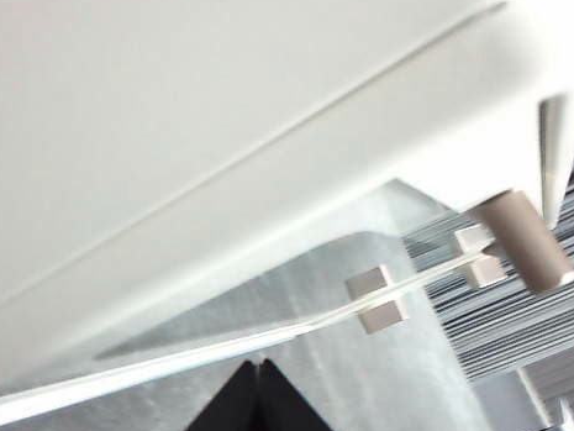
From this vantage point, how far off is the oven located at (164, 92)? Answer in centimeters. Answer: The camera is 9.7 centimeters from the oven located at (164, 92).
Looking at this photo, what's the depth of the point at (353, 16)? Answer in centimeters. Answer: It's 8.4 centimeters away.
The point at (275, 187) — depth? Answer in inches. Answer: 3.5 inches from the camera.
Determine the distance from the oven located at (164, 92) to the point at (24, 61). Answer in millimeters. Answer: That's roughly 36 millimeters.
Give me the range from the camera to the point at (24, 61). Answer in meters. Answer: It's about 0.112 meters away.
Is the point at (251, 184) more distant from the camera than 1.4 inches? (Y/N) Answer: Y.
